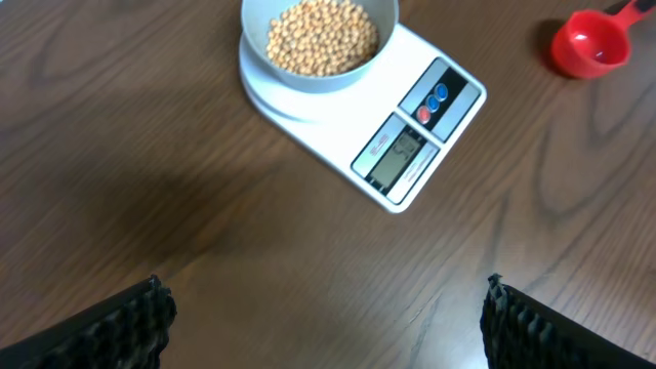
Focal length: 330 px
**I'm trying to aim at the scoop located at (590, 46) — tell me the sideways and up/down shift.**
Right 26.6 centimeters and up 5.1 centimeters

**Where is the display left-right relative to the gripper fingers, and how far?**
Right 6.3 centimeters

**Along the gripper's pointing direction, how far is the fingertip plane from the bowl located at (326, 85)?**
19.7 centimeters

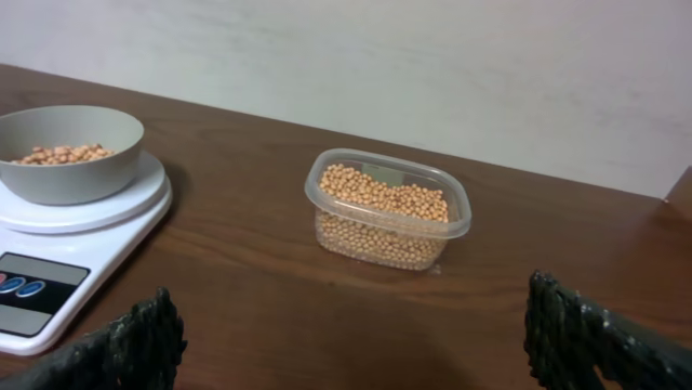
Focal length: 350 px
**Where is the scale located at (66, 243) left-right relative to the gripper fingers, and how far?**
Left 22.4 centimeters

**Along the gripper's pointing direction, how far is the fingertip plane from the bowl located at (76, 183)?**
18.3 centimeters

